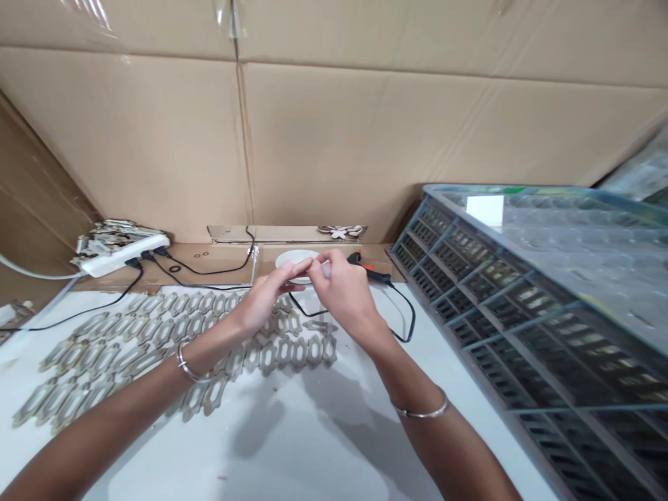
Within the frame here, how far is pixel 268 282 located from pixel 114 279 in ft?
1.425

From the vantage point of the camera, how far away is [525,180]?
1.855ft

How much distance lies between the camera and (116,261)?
384 millimetres

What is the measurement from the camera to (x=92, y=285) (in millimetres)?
371

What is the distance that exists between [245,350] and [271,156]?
45.6cm

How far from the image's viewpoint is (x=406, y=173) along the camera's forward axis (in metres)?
0.495

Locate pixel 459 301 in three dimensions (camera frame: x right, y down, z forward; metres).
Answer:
(0.211, 0.117, 0.427)

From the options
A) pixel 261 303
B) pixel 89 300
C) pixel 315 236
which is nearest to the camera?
pixel 261 303

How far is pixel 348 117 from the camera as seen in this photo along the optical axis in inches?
14.82

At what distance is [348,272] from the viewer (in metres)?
0.253

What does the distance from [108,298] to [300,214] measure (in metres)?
0.465

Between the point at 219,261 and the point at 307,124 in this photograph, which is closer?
the point at 307,124

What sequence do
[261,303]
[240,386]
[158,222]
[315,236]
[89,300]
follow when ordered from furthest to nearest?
1. [315,236]
2. [158,222]
3. [89,300]
4. [240,386]
5. [261,303]

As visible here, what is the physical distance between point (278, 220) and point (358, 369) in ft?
1.403

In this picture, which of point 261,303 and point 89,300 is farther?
point 89,300

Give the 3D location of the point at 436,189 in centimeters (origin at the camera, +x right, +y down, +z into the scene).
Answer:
(20.5, -16.7, 49.5)

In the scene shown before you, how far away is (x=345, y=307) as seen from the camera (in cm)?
24.2

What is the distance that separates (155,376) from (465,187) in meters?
0.654

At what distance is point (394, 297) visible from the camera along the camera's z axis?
1.654 feet

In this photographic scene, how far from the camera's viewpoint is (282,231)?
66.5cm

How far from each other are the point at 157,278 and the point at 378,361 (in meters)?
0.458

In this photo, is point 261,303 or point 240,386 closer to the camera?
point 261,303

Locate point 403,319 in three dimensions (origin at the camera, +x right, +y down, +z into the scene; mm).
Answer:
(131, 179, 462)
